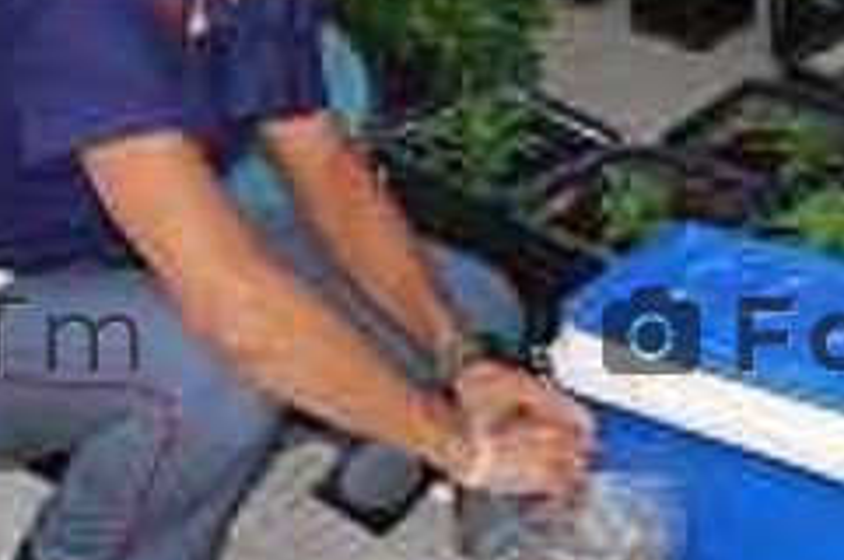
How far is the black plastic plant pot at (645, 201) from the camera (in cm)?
367.6
